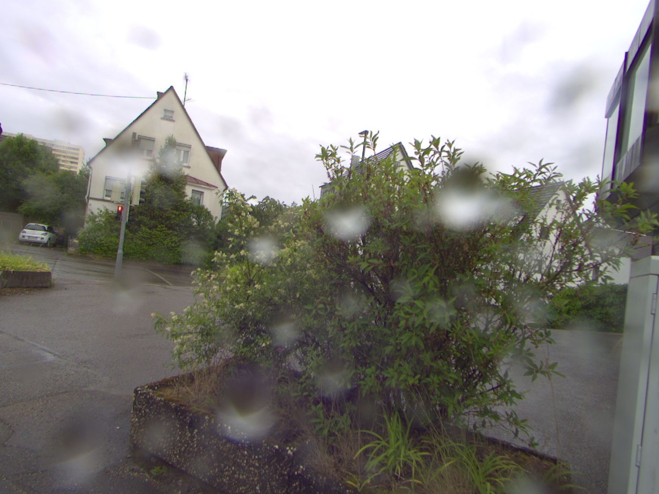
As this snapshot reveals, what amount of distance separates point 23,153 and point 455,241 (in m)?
43.6

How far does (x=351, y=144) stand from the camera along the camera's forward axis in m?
2.58

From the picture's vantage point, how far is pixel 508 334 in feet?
8.21

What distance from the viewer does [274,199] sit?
133 feet

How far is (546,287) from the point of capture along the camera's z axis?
2.69 metres

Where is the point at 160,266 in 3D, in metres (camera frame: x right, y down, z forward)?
(-9.81, 1.08, 23.87)

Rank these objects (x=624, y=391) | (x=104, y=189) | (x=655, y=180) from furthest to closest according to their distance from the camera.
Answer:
1. (x=104, y=189)
2. (x=655, y=180)
3. (x=624, y=391)

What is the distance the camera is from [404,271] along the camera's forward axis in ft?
7.13

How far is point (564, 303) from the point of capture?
271 centimetres

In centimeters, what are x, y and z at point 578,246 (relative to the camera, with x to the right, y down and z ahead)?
(125, 0, 221)

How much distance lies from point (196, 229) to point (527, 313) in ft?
79.4

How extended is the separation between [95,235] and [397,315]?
24.2 meters

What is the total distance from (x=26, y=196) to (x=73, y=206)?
11091 millimetres

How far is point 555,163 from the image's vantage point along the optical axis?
103 inches

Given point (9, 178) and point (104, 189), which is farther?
point (9, 178)

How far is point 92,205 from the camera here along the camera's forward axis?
25226 millimetres

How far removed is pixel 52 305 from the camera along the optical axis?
681 centimetres

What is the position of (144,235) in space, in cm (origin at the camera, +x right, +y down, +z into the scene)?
(-1060, -62, 2344)

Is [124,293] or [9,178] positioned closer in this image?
[124,293]

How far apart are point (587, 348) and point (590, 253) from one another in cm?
742

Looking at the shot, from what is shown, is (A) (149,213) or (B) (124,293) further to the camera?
(A) (149,213)

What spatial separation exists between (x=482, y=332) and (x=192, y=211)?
24698mm

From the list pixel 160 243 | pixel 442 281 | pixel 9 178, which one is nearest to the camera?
pixel 442 281
